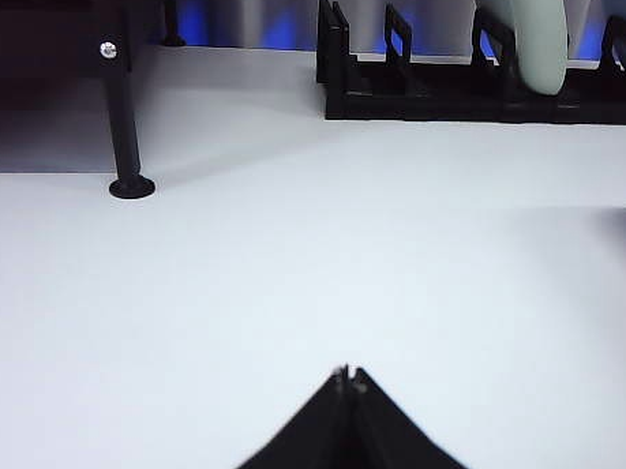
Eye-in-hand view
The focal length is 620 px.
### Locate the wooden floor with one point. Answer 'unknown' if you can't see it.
unknown

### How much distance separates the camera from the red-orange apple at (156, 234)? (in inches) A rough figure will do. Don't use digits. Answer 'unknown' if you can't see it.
unknown

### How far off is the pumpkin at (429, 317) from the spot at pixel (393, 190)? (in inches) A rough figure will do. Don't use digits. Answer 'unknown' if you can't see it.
unknown

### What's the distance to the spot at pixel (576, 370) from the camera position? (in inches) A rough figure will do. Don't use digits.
eleven inches

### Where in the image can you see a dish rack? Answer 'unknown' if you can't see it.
(524, 79)

